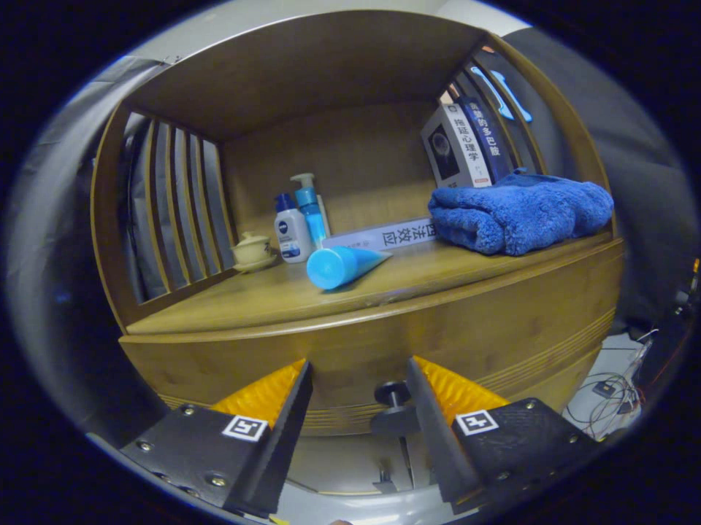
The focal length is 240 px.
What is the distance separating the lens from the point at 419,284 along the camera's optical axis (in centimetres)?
14.3

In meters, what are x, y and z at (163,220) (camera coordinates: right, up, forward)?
(-0.288, 0.078, 0.281)

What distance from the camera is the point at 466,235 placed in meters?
0.197

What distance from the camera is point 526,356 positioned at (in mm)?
135

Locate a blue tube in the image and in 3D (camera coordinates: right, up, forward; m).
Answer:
(342,265), at (-0.005, -0.002, 0.165)

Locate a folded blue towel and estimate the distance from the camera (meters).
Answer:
(518, 213), 0.137 meters

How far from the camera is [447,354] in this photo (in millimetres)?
134

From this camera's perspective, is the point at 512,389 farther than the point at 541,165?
No

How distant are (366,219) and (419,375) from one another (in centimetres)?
40.9

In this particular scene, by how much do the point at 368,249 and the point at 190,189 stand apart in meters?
0.333

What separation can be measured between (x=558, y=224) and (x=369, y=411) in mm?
216

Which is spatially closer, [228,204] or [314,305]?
[314,305]

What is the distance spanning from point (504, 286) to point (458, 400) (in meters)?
0.085

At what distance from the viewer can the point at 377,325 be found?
0.131 m

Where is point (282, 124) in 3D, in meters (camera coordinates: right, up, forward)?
(-0.158, 0.365, 0.447)

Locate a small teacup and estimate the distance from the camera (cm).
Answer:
(253, 251), 39.9 cm

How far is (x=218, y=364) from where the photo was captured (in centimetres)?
13.8

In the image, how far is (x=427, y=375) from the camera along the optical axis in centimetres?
11.1

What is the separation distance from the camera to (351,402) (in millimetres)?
140

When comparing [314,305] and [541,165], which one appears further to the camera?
[541,165]

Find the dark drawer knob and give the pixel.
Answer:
(392, 397)
